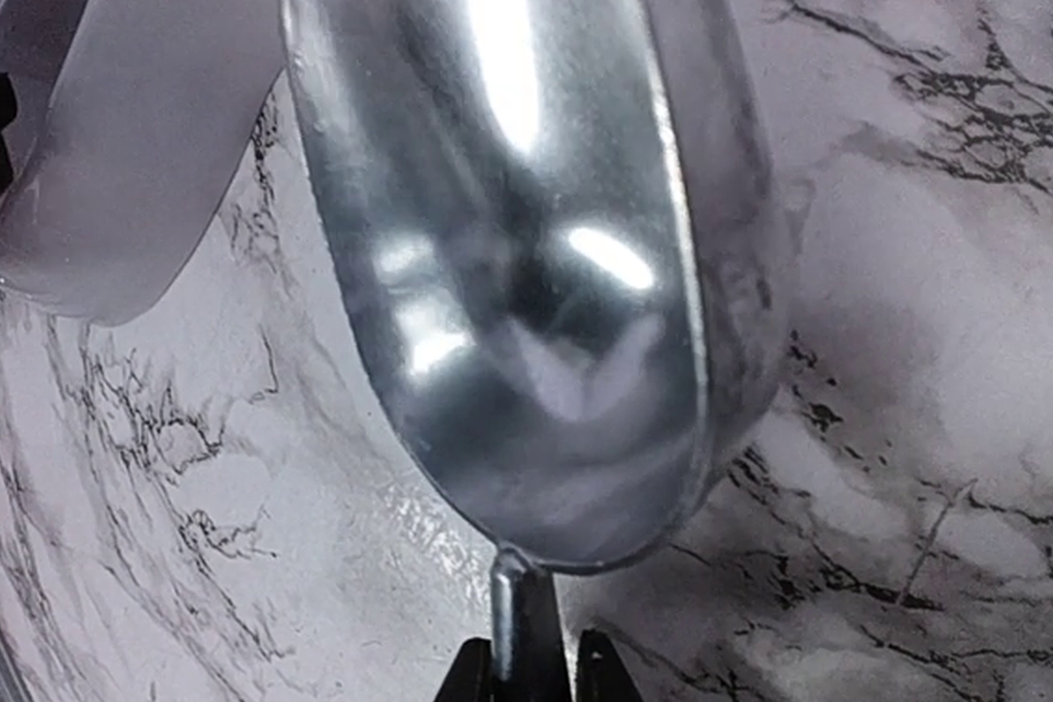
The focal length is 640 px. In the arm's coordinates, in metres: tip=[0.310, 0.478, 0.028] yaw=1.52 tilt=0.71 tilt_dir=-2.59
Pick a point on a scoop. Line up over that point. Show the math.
Scoop: pixel (537, 151)
Spot straight below the gripper: (535, 664)
Gap right in the picture ≈ 0.008 m
Gap up in the picture ≈ 0.078 m
Picture right, in the arm's axes = (cos(yaw), sin(yaw)) = (cos(1.52), sin(1.52)) = (0.051, 0.999)
Picture up, in the arm's axes = (-sin(yaw), cos(yaw)) = (-0.999, 0.051)
Move = gap right · picture right + gap up · picture up = 0.008 · (0.051, 0.999) + 0.078 · (-0.999, 0.051) = (-0.078, 0.012) m
New position = tip + move = (0.310, 0.478) + (-0.078, 0.012) = (0.232, 0.490) m
Length of the move = √((-0.078)² + 0.012²) = 0.079 m
Lined up already (within 0.02 m)? 0.079 ≥ 0.02, so no
